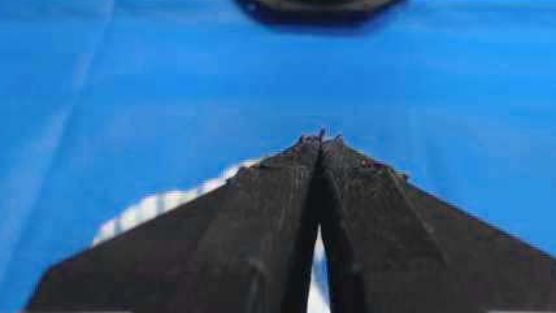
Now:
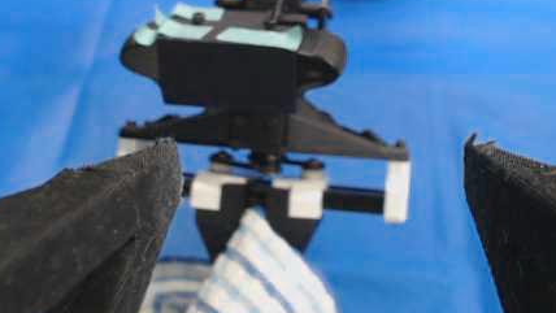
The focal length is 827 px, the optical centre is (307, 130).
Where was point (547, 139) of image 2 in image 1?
[517, 155]
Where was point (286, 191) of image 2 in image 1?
moved
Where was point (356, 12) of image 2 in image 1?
[336, 45]
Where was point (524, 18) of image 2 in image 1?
[495, 53]
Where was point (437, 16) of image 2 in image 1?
[413, 50]
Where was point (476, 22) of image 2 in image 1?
[449, 56]
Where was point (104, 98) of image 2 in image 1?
[94, 116]
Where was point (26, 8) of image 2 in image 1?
[22, 39]
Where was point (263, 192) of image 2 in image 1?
moved
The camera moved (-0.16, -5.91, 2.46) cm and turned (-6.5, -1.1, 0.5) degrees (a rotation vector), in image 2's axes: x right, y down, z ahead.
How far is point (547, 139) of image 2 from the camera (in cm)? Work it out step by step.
Same point in image 1: (517, 155)
Lens distortion: small
Corrected for the turn = (517, 155) rotated by (6.5, 1.1, -0.5) degrees = (534, 59)
Parallax in y = 59 − 139 = -80 px
Pixels from centre = 59 − 130 = -71 px
Depth = (focal length × move down − pixels from centre × move ahead) / parallax = (827 × (-5.91) − (-71) × 2.46) / (-80) = (-4887.57 − (-174.66)) / (-80) = -4712.91 / (-80) = 58.9 cm
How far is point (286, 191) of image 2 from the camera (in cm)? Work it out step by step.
Same point in image 1: it moved, so can't triangulate
Depth ≈ 37.2 cm
